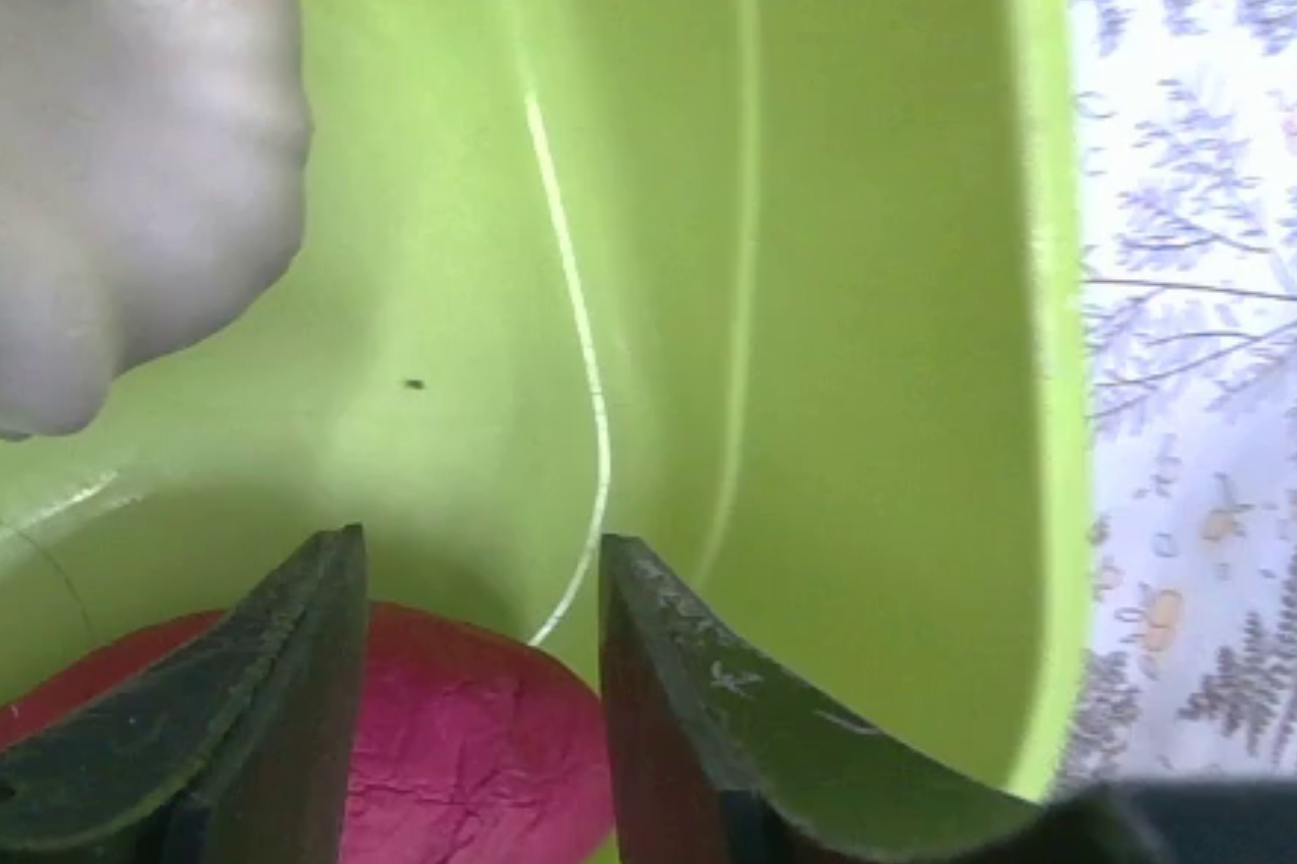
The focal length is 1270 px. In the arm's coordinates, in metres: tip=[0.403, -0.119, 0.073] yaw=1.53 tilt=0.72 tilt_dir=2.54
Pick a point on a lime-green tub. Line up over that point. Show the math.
Lime-green tub: pixel (667, 311)
Going straight down, the gripper lands at: (326, 428)
Error right in the picture ≈ 0.054 m
Error up in the picture ≈ 0.015 m
Picture right, in the arm's axes = (cos(yaw), sin(yaw)) = (cos(1.53), sin(1.53)) = (0.041, 0.999)
Picture up, in the arm's axes = (-sin(yaw), cos(yaw)) = (-0.999, 0.041)
Move = error right · picture right + error up · picture up = 0.054 · (0.041, 0.999) + 0.015 · (-0.999, 0.041) = (-0.013, 0.055) m
Goal = tip + move = (0.403, -0.119) + (-0.013, 0.055) = (0.390, -0.064) m
Length of the move = √((-0.013)² + 0.055²) = 0.057 m
Already lined up (within 0.02 m)? 0.057 ≥ 0.02, so no
